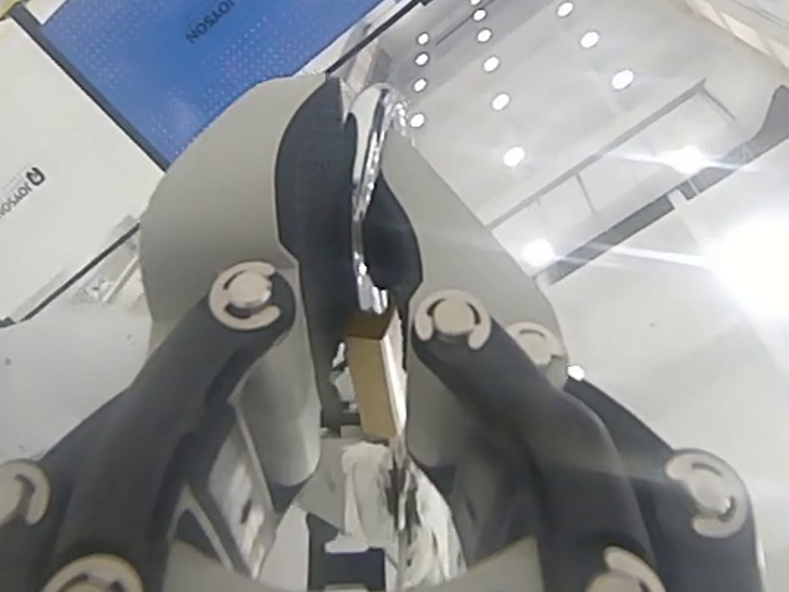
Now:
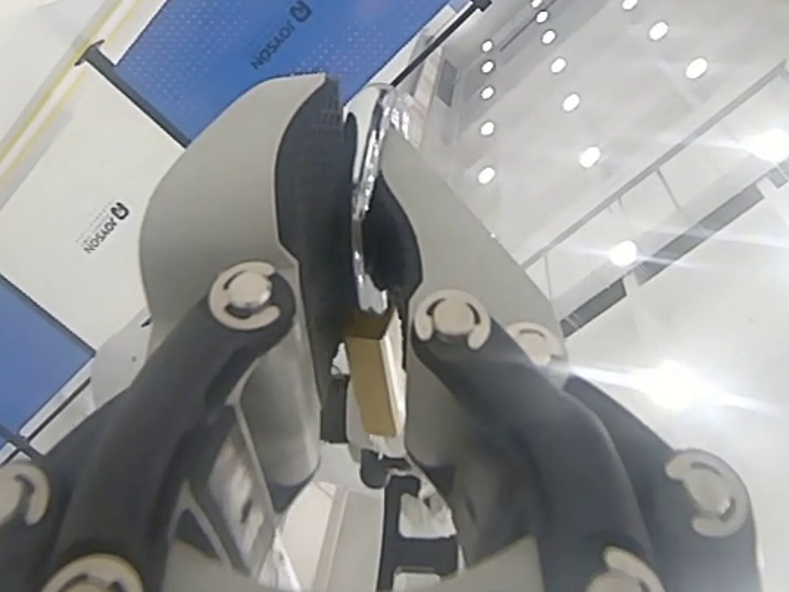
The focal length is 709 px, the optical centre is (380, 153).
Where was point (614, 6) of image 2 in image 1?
[549, 11]
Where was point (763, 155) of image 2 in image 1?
[677, 167]
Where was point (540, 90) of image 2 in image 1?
[471, 87]
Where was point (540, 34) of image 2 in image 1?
[476, 32]
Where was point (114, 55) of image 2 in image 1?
[41, 14]
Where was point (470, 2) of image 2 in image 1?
out of view
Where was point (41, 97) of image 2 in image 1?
out of view
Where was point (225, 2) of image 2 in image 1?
out of view
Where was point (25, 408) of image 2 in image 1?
out of view
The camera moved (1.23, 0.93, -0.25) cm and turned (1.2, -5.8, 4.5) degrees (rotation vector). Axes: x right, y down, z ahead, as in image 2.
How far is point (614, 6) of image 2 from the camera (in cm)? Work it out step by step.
Same point in image 1: (549, 11)
Lens distortion: small
Without the rotation = (549, 11) rotated by (-1.2, 5.8, -4.5) degrees = (614, 6)
Disparity in x = 614 - 614 = 0 px, too small to triangulate
Depth by eye: about 853.7 cm
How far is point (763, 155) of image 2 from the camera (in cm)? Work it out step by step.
Same point in image 1: (677, 167)
Lens distortion: small
Without the rotation = (677, 167) rotated by (-1.2, 5.8, -4.5) degrees = (766, 155)
Disparity in x = 766 - 763 = 3 px, too small to triangulate
Depth by eye: about 671.4 cm
